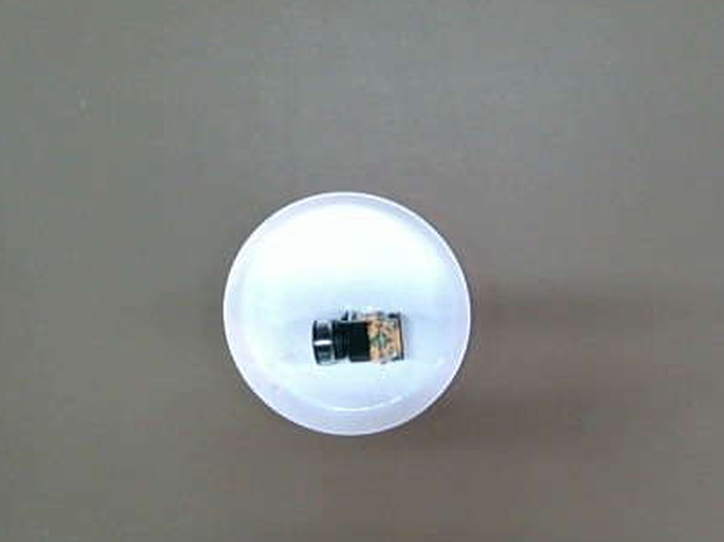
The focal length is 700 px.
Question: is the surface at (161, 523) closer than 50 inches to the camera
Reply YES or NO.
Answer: YES

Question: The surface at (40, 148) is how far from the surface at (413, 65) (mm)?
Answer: It comes to 284 millimeters.

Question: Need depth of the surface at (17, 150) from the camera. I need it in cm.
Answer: Approximately 55.1 centimeters.

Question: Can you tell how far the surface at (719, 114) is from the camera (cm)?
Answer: Roughly 49.2 centimeters.

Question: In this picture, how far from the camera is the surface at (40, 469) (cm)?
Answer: The surface at (40, 469) sits about 58.0 centimeters away.

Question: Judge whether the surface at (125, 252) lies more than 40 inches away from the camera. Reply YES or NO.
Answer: NO

